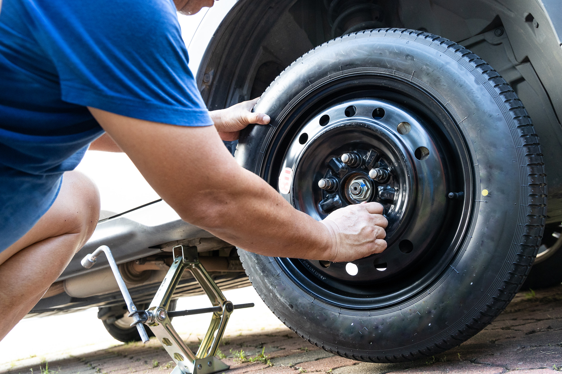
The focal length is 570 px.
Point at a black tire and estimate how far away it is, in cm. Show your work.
Pixel: (485, 219)
Edges: (408, 358), (413, 31)
Size in pixels = sqrt((413 - 408)^2 + (358 - 31)^2) = 327 px
True size ≈ 58.7 cm
Distance = focal length * true size / size in pixels = 570 * 58.7 / 327 = 102.3 cm
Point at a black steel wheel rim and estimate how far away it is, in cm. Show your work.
Pixel: (408, 181)
Edges: (353, 77), (403, 299)
Size in pixels = sqrt((403 - 353)^2 + (299 - 77)^2) = 228 px
True size ≈ 43.3 cm
Distance = focal length * true size / size in pixels = 570 * 43.3 / 228 = 108.2 cm
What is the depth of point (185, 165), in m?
0.71
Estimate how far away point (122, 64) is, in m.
0.67
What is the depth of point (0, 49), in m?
0.67
